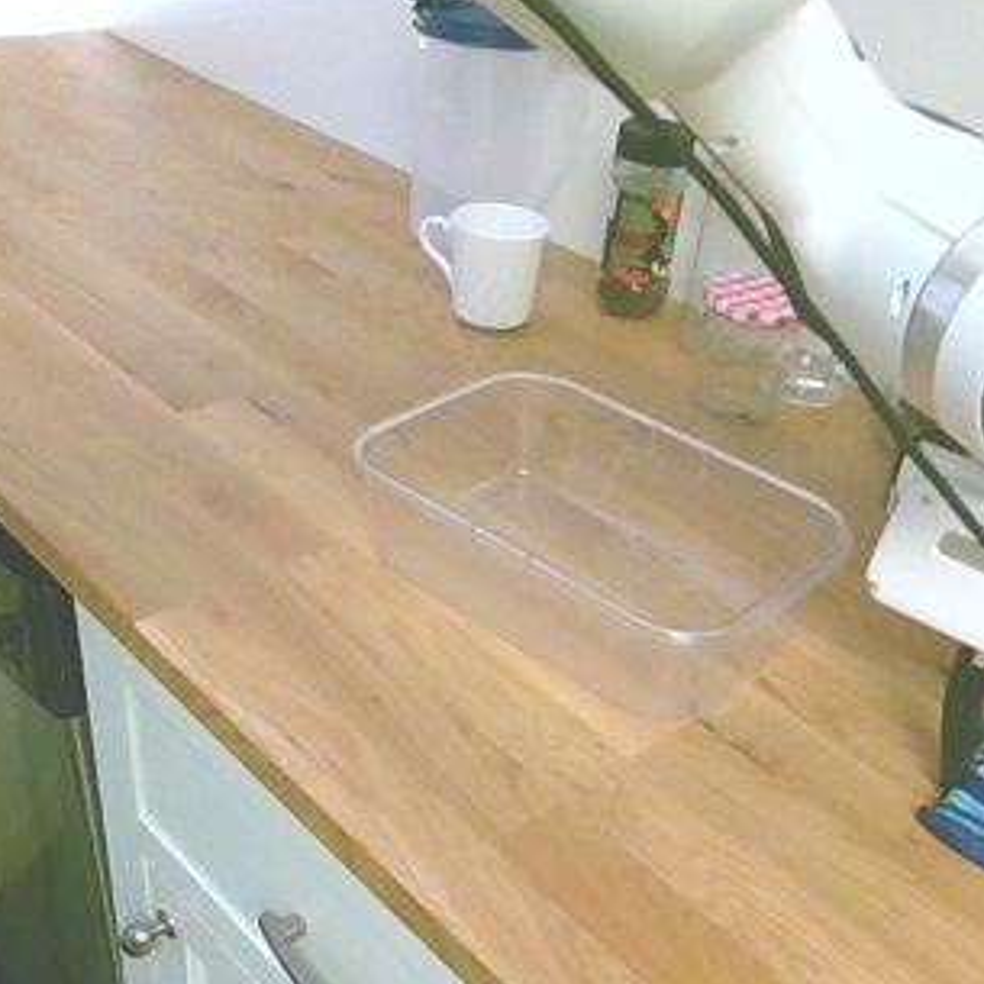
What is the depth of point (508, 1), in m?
0.304
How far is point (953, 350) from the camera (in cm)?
43.2
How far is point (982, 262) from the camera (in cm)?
42.6
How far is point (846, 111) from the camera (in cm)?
45.7
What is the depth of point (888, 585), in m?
0.612
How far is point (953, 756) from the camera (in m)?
0.637
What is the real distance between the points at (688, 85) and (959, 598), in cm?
33.9
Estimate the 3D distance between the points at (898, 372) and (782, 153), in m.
0.090
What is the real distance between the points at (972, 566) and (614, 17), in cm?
36.0
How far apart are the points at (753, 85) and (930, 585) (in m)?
0.263
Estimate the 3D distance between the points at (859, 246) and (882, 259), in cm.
1.4
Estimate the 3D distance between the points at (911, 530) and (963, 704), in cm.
9.5
